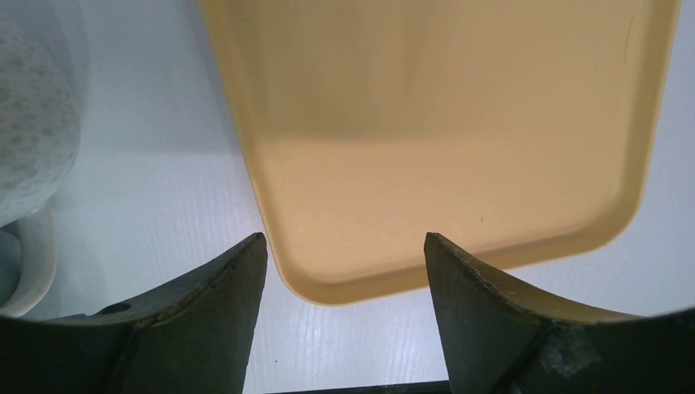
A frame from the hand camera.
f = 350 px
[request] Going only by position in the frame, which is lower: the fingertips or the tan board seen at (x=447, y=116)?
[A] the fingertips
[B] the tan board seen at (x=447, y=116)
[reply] A
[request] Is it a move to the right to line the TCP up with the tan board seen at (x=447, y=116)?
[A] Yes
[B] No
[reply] A
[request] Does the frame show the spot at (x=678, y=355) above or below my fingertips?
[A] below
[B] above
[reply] A
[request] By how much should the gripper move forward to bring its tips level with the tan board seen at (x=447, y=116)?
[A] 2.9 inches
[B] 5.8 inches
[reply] A
